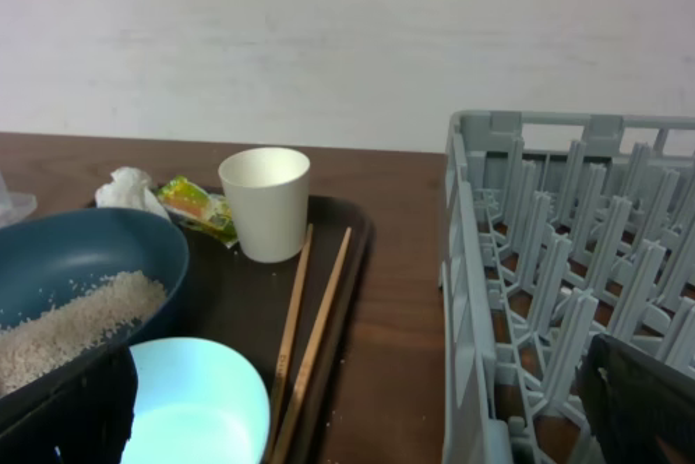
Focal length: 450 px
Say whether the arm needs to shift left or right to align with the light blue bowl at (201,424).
left
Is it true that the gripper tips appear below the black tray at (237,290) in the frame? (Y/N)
Y
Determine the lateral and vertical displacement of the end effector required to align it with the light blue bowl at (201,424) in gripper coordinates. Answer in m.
left by 0.088 metres, down by 0.151 metres
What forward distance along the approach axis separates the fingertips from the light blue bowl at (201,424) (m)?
0.116 metres
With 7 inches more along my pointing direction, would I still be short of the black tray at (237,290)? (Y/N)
Y
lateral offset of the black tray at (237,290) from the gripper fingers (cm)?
left by 9.3 centimetres
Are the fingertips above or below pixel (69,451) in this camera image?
above
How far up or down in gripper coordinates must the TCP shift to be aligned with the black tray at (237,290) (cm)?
down by 14.0 centimetres
